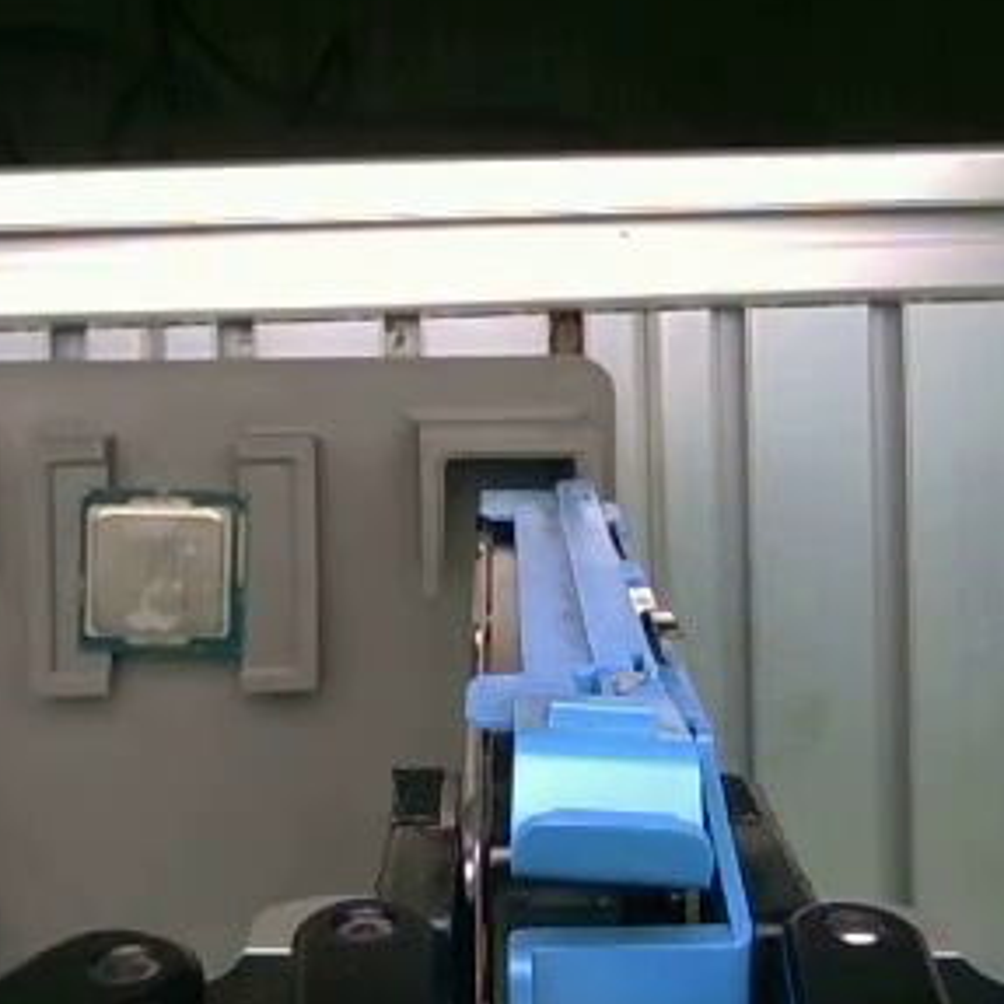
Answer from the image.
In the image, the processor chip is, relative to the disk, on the left.
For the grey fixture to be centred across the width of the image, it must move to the right.
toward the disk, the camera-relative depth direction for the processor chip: closer
